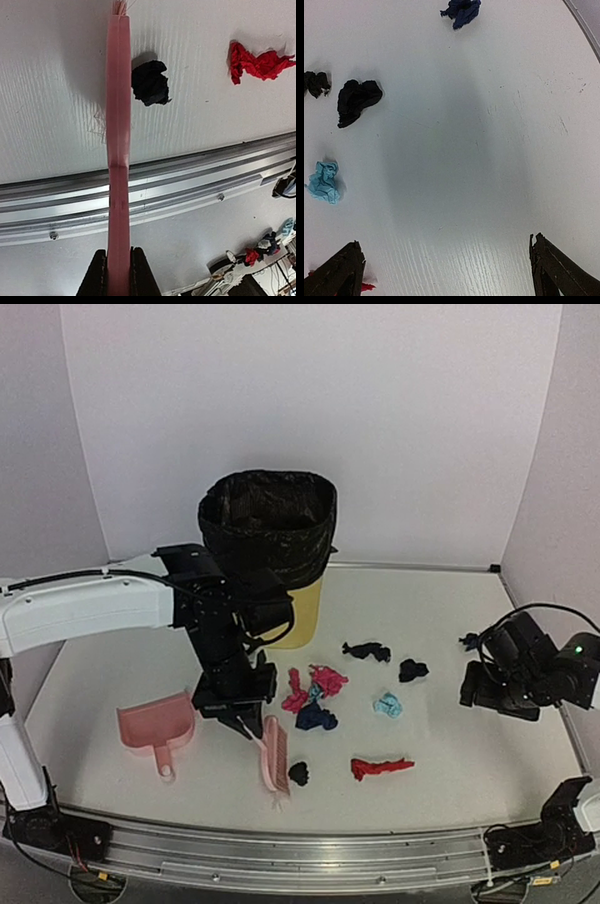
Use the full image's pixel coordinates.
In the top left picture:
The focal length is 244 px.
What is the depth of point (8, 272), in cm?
33.1
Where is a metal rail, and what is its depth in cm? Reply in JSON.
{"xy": [182, 189], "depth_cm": 30.1}
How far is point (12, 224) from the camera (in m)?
0.269
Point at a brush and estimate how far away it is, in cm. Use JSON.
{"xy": [119, 110], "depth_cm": 10.4}
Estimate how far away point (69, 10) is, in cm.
16.4
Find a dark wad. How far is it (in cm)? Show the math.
Pixel: (150, 83)
Edges: (147, 61), (152, 104)
Size in the image = sqrt((152 - 147)^2 + (104 - 61)^2) = 43 px
True size ≈ 3.7 cm
Distance from the camera = focal length * true size / size in the image = 244 * 3.7 / 43 = 21.0 cm
